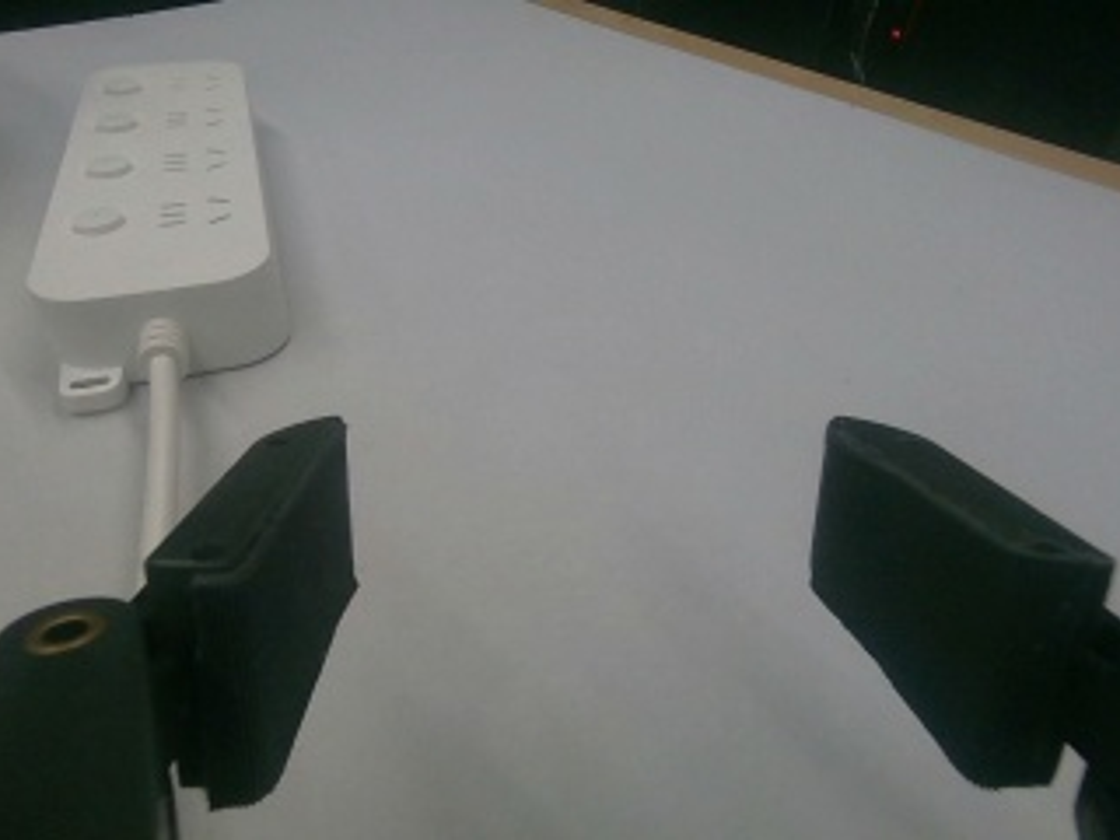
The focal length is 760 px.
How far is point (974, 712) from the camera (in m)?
0.076
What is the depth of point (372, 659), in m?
0.161
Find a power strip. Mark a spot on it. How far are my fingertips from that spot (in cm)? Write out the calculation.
Where the fingertips would meet: at (559, 463), depth ≈ 11.2 cm
Power strip: at (152, 246), depth ≈ 22.8 cm
Forward = object depth - fingertip depth = 22.8 - 11.2 = 11.6 cm
Right of the fingertips ≈ -11.3 cm
Down from the fingertips ≈ -5.8 cm
Distance = sqrt(forward^2 + right^2 + down^2) = sqrt(11.6^2 + (-11.3)^2 + (-5.8)^2) = 17.2 cm
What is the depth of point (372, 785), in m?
0.141
